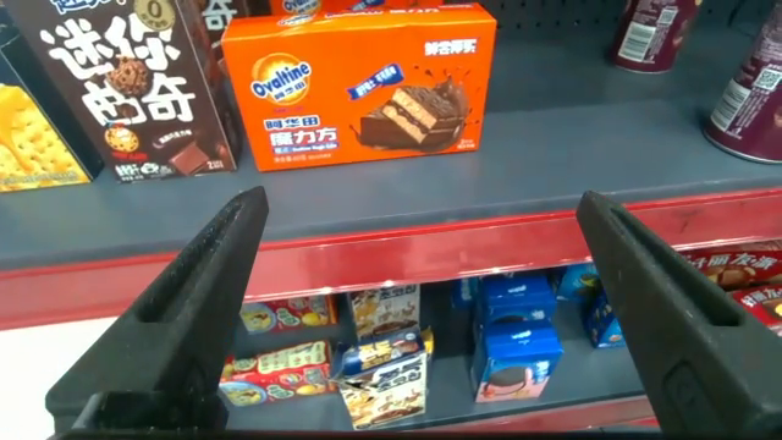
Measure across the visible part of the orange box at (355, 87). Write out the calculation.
Real size ≈ 17.3 cm
Edges: (236, 95), (488, 79)
Apparent size = √((488 - 236)² + (95 - 79)²) = 253 px
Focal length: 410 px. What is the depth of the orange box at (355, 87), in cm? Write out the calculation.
Distance from the camera = focal length × real size / apparent size = 410 × 17.3 / 253 = 28.0 cm
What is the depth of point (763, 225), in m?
0.316
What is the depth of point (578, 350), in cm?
67.2
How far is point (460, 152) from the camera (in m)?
0.328
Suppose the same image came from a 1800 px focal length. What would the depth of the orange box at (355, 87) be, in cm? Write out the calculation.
Distance from the camera = focal length × real size / apparent size = 1800 × 17.3 / 253 = 123.1 cm
